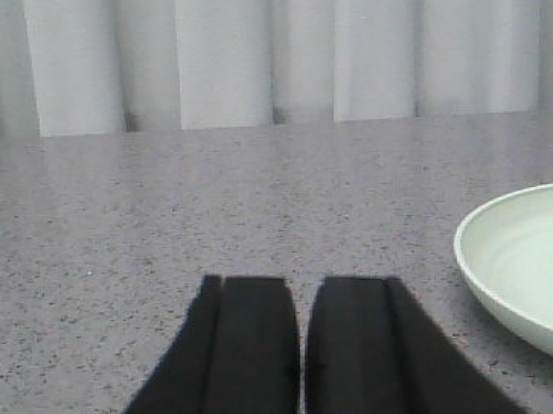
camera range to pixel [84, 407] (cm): 30.1
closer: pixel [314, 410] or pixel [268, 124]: pixel [314, 410]
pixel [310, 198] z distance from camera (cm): 51.0
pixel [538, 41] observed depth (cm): 68.6
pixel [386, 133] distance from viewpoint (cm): 66.4
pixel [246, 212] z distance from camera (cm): 49.5
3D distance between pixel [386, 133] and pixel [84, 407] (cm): 42.7
